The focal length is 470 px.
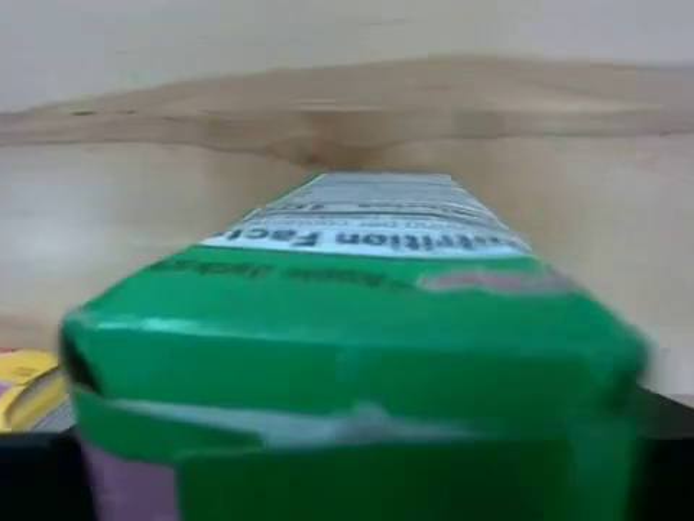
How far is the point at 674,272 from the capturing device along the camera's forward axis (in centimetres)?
14.5

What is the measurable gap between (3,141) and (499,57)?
16.6 cm

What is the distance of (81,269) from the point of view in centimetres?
16.9

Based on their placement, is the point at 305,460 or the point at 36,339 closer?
the point at 305,460

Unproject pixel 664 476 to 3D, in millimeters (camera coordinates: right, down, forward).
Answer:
(33, 23, 50)

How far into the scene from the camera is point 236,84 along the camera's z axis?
14.5 centimetres

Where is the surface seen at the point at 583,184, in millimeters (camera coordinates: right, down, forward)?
(70, -23, 141)

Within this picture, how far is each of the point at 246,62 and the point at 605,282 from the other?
5.12 inches

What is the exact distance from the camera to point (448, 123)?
0.463 ft

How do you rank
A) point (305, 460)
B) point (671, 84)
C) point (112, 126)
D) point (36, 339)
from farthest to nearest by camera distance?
point (36, 339) > point (112, 126) > point (671, 84) > point (305, 460)

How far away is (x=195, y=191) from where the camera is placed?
0.511 feet

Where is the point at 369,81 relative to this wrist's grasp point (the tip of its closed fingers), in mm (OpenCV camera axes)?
(-1, -72, 31)

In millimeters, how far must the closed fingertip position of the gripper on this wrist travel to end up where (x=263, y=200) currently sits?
68

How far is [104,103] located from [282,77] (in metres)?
0.06

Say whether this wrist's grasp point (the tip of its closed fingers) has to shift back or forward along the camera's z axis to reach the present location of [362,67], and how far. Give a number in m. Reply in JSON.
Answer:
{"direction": "forward", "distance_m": 0.030}

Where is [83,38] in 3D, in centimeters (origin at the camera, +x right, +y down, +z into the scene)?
(-8.4, -7.1, 14.7)

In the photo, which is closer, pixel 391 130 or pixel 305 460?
pixel 305 460

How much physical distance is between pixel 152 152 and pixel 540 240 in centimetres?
12.8

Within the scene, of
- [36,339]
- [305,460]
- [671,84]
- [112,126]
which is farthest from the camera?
[36,339]

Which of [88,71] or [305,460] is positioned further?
[88,71]

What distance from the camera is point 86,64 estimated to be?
149 mm

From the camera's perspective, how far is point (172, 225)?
16.0 cm

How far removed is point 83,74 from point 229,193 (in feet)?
0.20

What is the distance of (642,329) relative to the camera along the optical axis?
0.494 ft

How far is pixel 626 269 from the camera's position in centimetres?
14.6

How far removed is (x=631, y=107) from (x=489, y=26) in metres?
0.05

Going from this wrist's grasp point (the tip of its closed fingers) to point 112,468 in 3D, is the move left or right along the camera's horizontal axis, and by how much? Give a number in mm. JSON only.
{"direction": "left", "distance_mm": 28}
